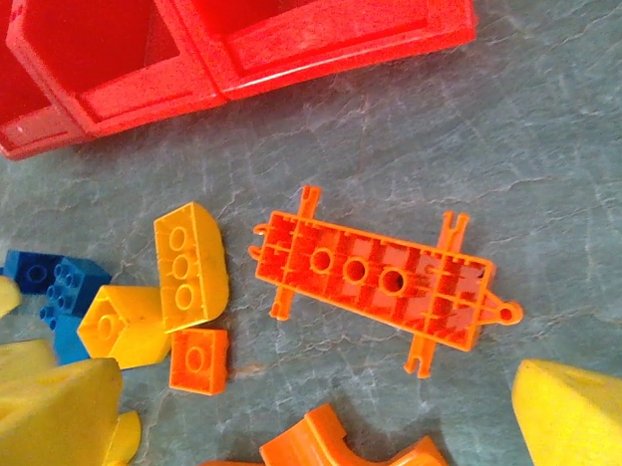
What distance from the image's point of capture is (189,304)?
200 millimetres

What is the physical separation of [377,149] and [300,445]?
138mm

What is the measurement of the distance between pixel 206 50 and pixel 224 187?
0.249 ft

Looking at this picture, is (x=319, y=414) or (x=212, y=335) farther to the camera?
(x=212, y=335)

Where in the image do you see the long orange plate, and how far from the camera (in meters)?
(388, 280), 0.150 meters

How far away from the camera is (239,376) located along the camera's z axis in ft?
0.671

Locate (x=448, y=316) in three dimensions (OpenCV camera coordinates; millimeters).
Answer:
(50, 30, 140)

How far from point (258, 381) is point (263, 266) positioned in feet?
0.207

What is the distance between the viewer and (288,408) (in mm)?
187

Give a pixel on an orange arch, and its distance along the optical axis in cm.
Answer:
(325, 449), 15.5 cm

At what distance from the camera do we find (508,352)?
143 millimetres

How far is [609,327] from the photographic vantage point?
12.9 centimetres

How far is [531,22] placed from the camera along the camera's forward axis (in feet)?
0.510

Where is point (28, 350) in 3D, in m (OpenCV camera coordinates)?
(-0.103, 0.043, 0.142)

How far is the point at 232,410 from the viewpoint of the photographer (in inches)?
8.02

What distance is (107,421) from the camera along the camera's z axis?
8.9 cm

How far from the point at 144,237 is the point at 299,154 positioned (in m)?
0.128

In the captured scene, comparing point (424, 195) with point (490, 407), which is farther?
point (424, 195)
